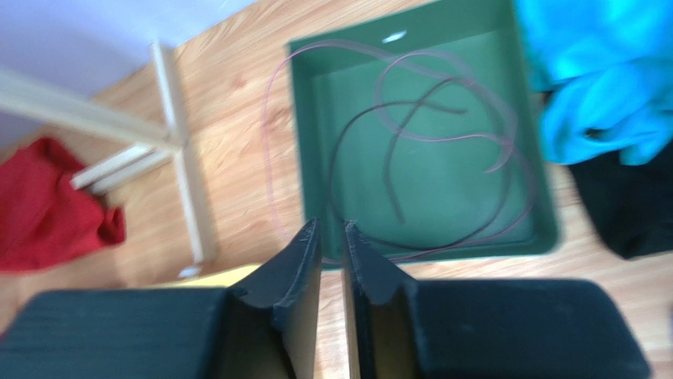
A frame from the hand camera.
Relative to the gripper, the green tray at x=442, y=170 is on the right.
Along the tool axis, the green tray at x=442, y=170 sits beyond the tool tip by 12.5 cm.
